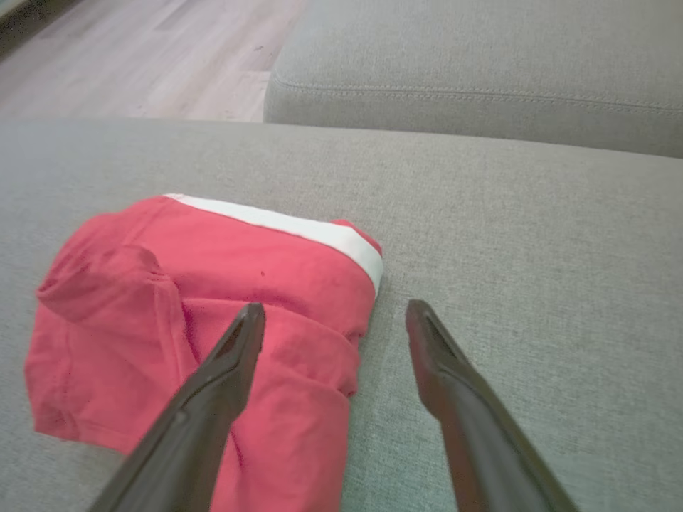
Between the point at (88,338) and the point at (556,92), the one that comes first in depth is the point at (88,338).
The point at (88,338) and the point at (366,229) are seventeen centimetres apart.
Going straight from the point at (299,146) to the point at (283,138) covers two centimetres.
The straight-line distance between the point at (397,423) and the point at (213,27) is one hundred sixty-five centimetres.
